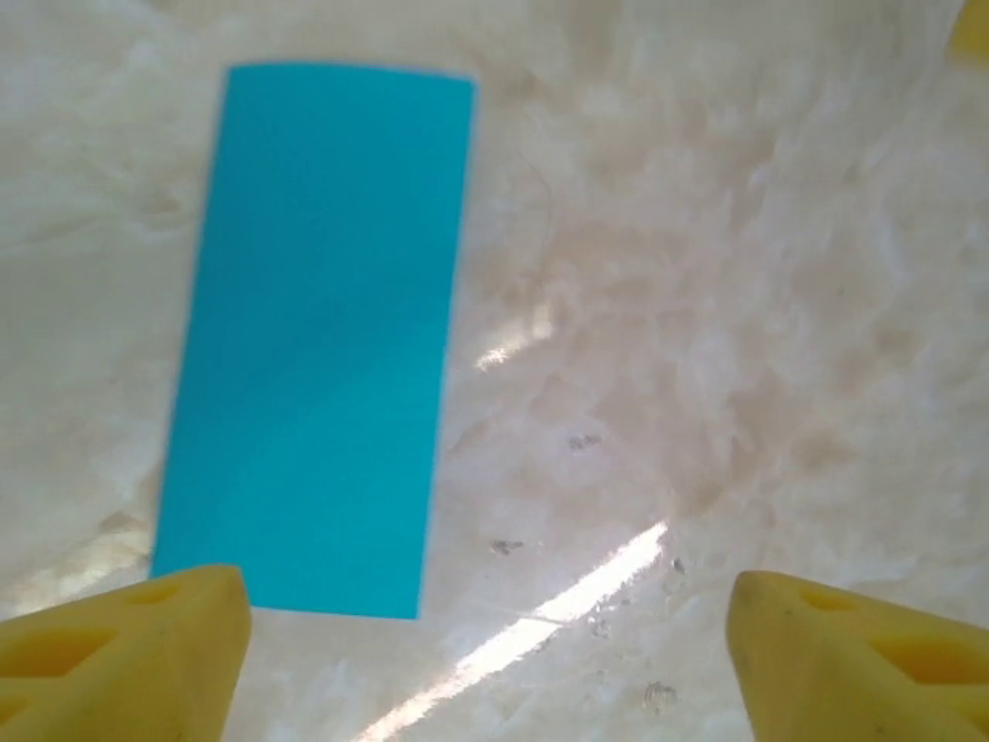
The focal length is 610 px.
The width of the paper is 3.8 in.
Measured end to end, the paper is approximately 8.3 in.
